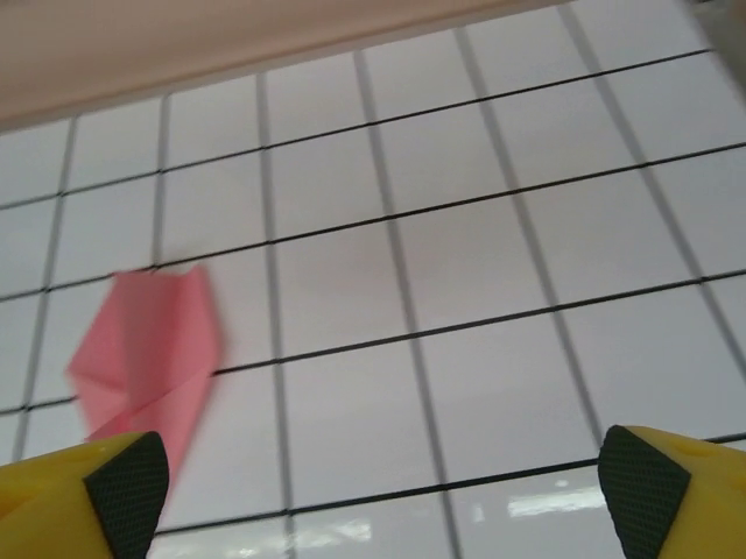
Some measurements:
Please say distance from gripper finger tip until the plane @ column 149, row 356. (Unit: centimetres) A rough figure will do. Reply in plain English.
Straight-line range from the fingertips to the plane @ column 149, row 356: 29 cm.
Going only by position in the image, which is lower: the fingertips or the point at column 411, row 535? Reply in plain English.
The point at column 411, row 535 is lower in the image.
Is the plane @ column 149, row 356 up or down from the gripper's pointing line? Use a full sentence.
For pointing at the plane @ column 149, row 356, the required vertical shift in the gripper frame is down.
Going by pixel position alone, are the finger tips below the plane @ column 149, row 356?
Yes.
